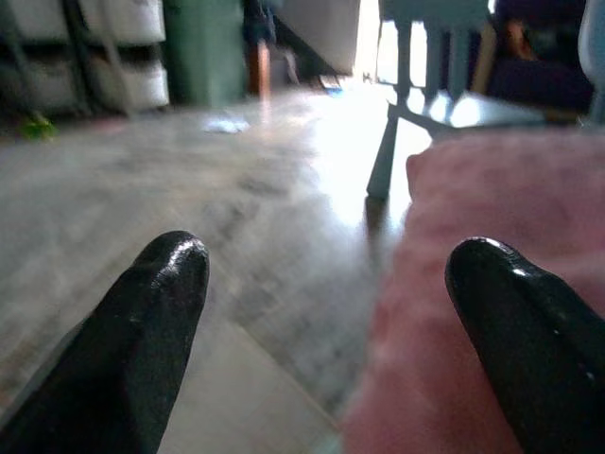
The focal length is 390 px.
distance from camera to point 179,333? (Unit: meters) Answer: 0.082 m
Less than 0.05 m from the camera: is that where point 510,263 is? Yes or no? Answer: No
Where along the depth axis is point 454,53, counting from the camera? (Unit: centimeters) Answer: 103.0 cm
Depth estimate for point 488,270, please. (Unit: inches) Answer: 3.5 in
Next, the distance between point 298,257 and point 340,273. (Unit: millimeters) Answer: 106 mm
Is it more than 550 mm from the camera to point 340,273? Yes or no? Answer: Yes
